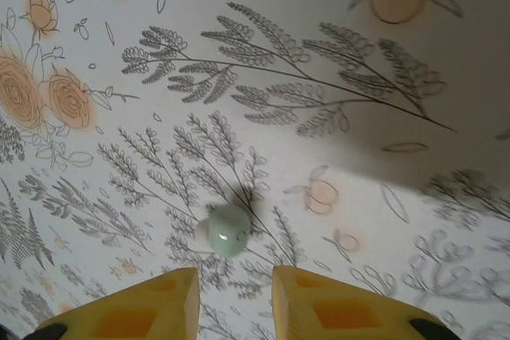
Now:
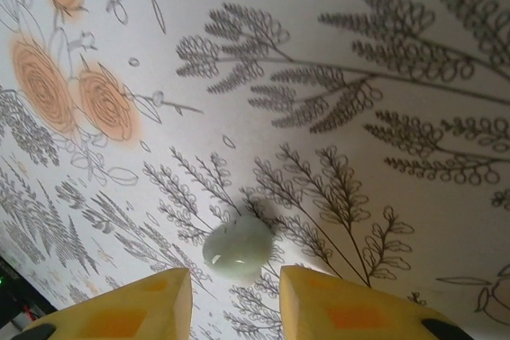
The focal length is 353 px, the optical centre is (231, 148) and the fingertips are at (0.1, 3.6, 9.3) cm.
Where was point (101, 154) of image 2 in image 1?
[63, 143]
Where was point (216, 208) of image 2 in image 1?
[151, 171]
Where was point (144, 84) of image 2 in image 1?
[99, 81]
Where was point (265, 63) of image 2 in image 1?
[175, 61]
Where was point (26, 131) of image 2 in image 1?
out of view
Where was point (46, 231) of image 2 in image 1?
[3, 232]
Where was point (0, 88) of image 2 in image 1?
out of view
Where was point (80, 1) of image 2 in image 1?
[54, 24]
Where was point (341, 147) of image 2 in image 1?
[221, 111]
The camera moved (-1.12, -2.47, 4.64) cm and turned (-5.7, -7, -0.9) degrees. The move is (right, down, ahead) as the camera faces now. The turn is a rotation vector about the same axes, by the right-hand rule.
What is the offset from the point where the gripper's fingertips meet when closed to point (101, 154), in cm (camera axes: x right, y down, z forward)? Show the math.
Match in image 1: (63, 143)
Lens distortion: small
With the camera's turn undone = (63, 143) rotated by (5.7, 7, 0.9) degrees = (113, 107)
Shift in y = 107 - 154 = -47 px
Pixels from centre = 107 - 148 = -41 px
Depth = (focal length * move down - pixels from centre * move ahead) / shift = (353 * (-2.47) - (-41) * 4.64) / (-47) = (-871.91 - (-190.24)) / (-47) = -681.67 / (-47) = 14.5 cm
Right of the camera = (x - centre x) * depth / focal length = (101 - 231) * 14.5 / 353 = -5.3 cm
Down from the camera = (y - centre y) * depth / focal length = (154 - 148) * 14.5 / 353 = 0.2 cm
Offset = (right, down, depth) - fingertips = (-5.3, 0.2, 14.5) - (0.1, 3.6, 9.3) = (-5.4, -3.4, 5.2) cm
Would the fingertips close on that exact spot? no
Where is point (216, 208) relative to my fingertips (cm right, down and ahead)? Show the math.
Match in image 1: (151, 171)
Lens distortion: small
With the camera's turn undone = (151, 171) rotated by (5.7, 7, 0.9) degrees = (195, 135)
Shift in y = 135 - 208 = -73 px
Pixels from centre = 135 - 148 = -13 px
Depth = (focal length * move down - pixels from centre * move ahead) / shift = (353 * (-2.47) - (-13) * 4.64) / (-73) = (-871.91 - (-60.32)) / (-73) = -811.59 / (-73) = 11.1 cm
Right of the camera = (x - centre x) * depth / focal length = (216 - 231) * 11.1 / 353 = -0.5 cm
Down from the camera = (y - centre y) * depth / focal length = (208 - 148) * 11.1 / 353 = 1.9 cm
Offset = (right, down, depth) - fingertips = (-0.5, 1.9, 11.1) - (0.1, 3.6, 9.3) = (-0.6, -1.7, 1.8) cm
Would the fingertips close on that exact spot? no
